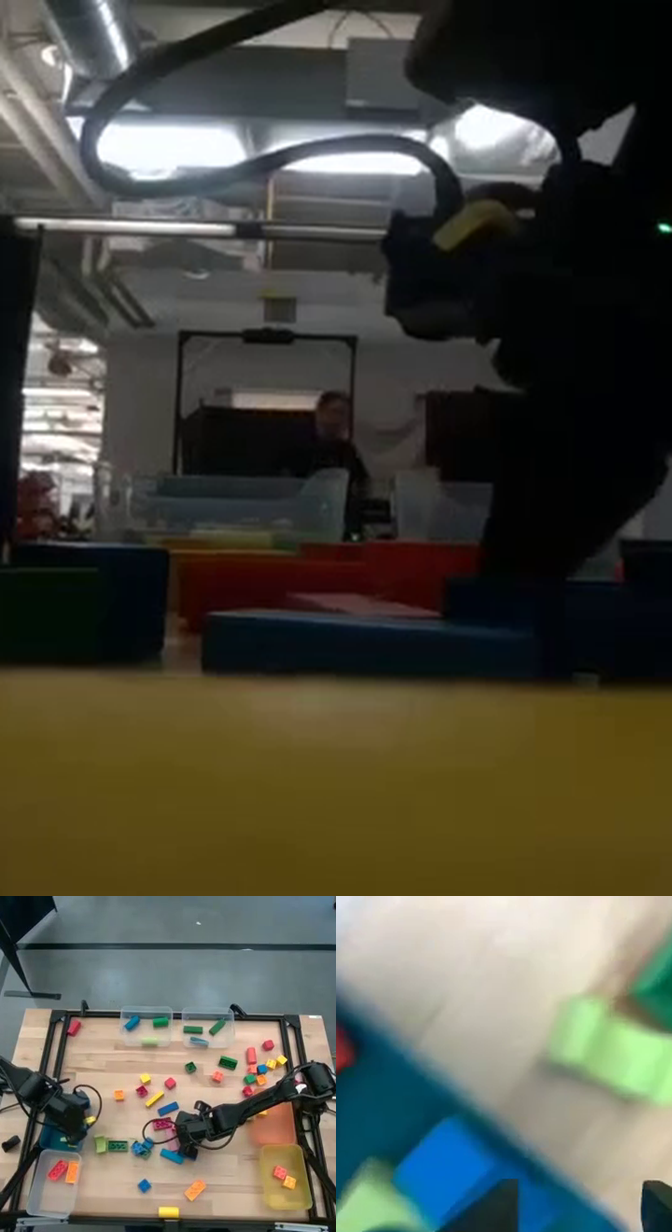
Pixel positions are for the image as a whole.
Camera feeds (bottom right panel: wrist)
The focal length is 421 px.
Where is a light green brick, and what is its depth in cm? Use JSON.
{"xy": [623, 1052], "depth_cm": 19.6}
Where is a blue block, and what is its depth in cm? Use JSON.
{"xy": [442, 1169], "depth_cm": 14.3}
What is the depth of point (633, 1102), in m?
0.221
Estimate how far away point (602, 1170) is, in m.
0.228
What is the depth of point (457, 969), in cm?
17.8
